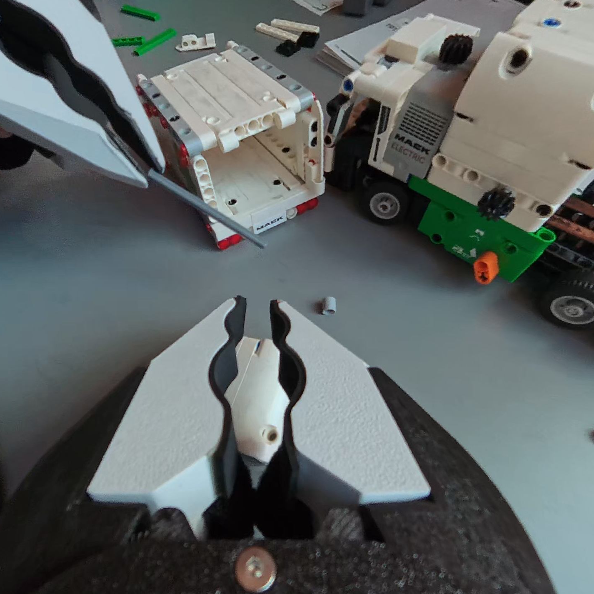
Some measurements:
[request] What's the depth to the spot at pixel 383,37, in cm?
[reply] It's about 33.3 centimetres away.
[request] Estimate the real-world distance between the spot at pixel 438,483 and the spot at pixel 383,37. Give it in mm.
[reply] 374 millimetres or so.
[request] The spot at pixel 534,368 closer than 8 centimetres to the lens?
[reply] no
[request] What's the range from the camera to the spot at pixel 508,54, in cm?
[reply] Somewhere near 14.4 centimetres.
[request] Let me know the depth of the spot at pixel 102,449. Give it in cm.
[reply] 6.4 centimetres, roughly.
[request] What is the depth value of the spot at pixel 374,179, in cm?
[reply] It's roughly 21.8 centimetres from the lens.
